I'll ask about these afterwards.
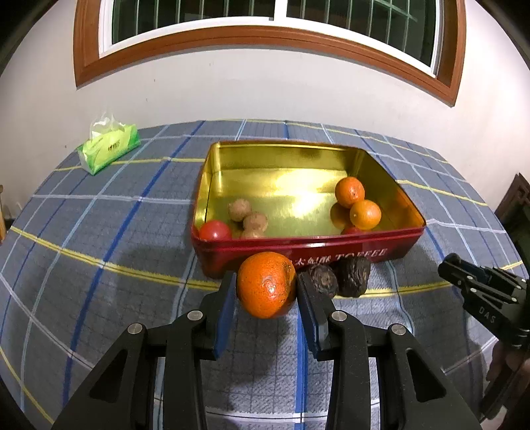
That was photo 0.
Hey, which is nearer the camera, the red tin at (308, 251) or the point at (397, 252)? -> The red tin at (308, 251).
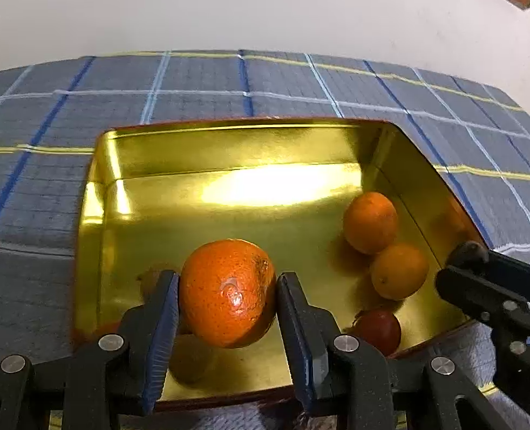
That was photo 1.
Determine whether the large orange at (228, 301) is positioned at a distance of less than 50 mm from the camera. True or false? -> False.
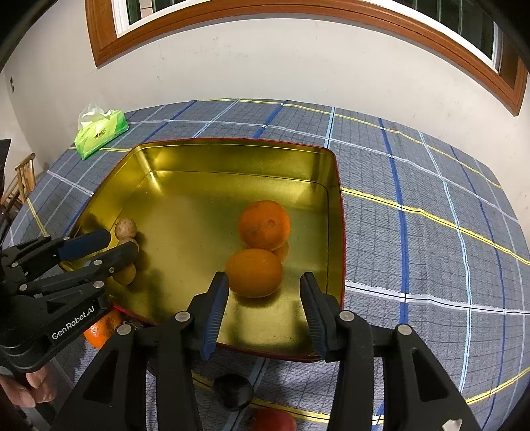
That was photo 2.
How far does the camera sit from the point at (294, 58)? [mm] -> Approx. 382 mm.
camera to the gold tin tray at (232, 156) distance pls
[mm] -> Approx. 210 mm.
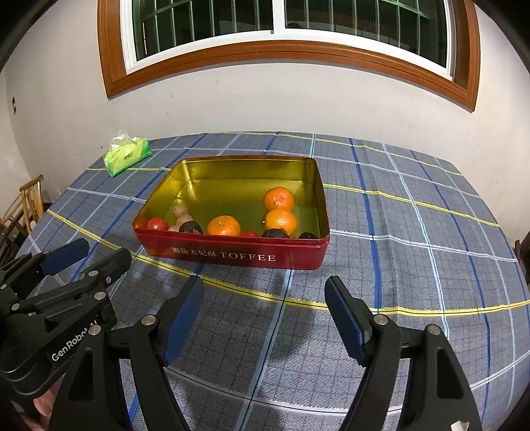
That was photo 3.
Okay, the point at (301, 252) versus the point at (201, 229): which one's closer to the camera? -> The point at (301, 252).
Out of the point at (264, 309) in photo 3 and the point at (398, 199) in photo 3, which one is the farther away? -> The point at (398, 199) in photo 3.
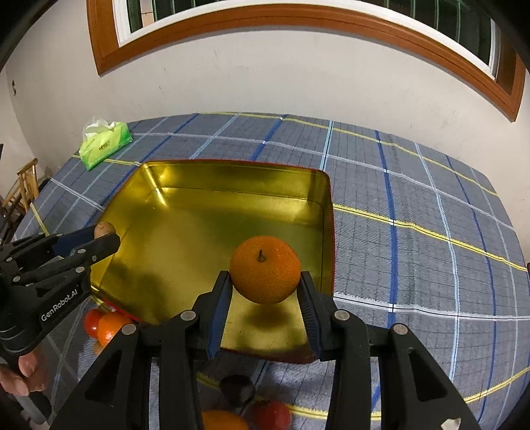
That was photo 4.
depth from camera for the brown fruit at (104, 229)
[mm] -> Approx. 142 mm.
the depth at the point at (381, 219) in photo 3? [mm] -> Approx. 275 mm.
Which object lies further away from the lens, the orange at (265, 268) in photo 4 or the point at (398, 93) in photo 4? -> The point at (398, 93) in photo 4.
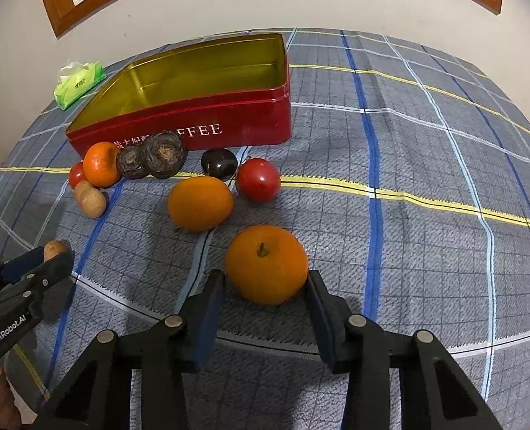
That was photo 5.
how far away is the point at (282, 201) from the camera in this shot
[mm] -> Approx. 157 mm.
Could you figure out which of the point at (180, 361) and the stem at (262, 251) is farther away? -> The stem at (262, 251).
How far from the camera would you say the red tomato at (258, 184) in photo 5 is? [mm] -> Approx. 143 mm.
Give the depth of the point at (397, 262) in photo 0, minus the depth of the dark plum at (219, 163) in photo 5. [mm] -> 39 mm.
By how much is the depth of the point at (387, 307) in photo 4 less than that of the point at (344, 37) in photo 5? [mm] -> 206 mm.
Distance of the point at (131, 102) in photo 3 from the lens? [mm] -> Approx. 618 mm.
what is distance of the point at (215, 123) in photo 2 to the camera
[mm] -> Approx. 324 mm.
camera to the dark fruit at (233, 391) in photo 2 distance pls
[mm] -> Approx. 93 mm.
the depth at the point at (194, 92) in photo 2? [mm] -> Approx. 514 mm.
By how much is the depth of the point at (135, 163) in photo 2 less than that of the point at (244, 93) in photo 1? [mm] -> 142 mm.
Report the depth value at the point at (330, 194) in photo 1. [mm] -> Approx. 262 mm.
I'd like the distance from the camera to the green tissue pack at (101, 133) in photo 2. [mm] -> Approx. 308 mm.
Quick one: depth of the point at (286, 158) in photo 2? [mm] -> Approx. 199 mm.
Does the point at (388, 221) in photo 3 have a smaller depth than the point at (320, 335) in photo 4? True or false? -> False.
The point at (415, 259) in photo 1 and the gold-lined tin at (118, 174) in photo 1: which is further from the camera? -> The gold-lined tin at (118, 174) in photo 1.
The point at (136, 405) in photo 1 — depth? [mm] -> Approx. 63 mm.
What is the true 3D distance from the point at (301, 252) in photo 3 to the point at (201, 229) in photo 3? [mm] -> Approx. 144 mm.
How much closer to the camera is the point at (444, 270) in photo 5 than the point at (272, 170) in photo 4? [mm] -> 97 mm.
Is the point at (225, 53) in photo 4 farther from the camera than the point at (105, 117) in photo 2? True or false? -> True.
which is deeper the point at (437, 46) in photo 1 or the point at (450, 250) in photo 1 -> The point at (437, 46) in photo 1.
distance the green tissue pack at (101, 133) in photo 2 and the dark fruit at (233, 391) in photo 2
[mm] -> Approx. 506 mm.
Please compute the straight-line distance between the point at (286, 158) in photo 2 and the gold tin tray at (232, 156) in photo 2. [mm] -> Approx. 59 mm.
